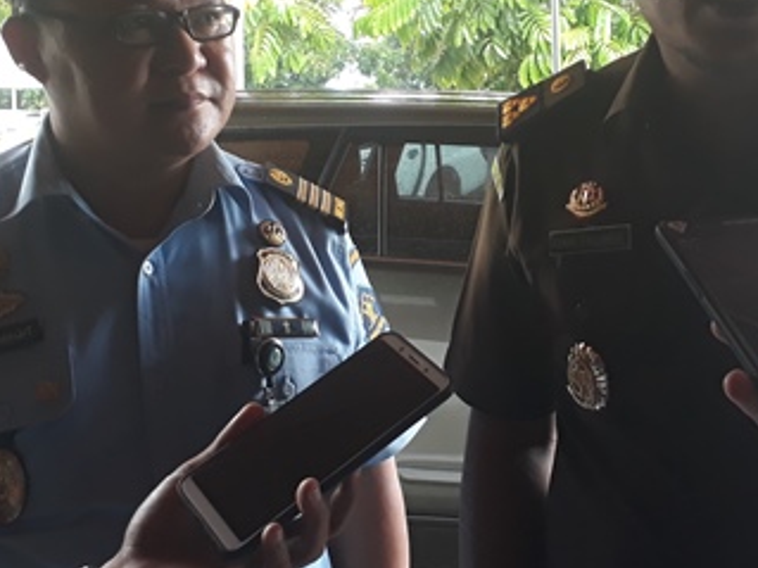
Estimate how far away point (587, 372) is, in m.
0.836
